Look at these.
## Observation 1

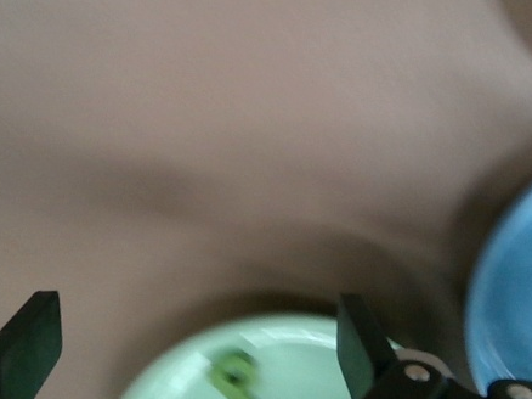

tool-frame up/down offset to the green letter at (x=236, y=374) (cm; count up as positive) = -7.6
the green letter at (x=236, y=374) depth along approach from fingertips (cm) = 9.2
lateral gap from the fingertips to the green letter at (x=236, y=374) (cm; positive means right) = 1.4
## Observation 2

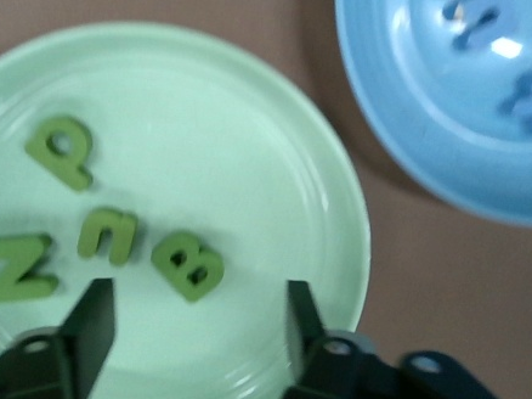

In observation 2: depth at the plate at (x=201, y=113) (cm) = 20.5
